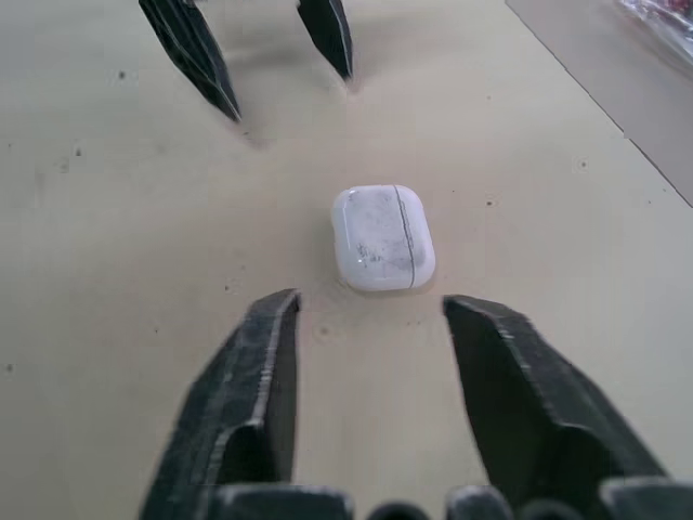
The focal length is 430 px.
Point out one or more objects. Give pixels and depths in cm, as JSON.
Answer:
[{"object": "case", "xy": [381, 237], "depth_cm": 19.4}]

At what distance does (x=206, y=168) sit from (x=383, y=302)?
108mm

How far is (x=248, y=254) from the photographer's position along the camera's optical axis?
189 mm

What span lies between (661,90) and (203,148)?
0.304 metres

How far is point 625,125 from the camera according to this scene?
26.9cm

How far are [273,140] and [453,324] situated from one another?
0.159 metres

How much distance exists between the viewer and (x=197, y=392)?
0.062m

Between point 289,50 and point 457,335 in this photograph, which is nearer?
point 457,335

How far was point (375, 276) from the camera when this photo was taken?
18.8cm

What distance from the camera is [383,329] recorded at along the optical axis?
178mm

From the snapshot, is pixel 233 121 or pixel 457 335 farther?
pixel 233 121

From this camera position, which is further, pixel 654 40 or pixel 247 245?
pixel 654 40

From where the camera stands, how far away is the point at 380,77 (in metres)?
0.250

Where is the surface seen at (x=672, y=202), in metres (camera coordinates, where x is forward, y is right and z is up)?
(0.246, 0.190, 0.035)

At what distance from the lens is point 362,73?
24.9 centimetres

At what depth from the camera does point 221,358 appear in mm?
68

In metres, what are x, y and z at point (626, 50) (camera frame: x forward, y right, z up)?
(0.302, 0.200, 0.152)

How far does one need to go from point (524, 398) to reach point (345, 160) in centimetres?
17.3
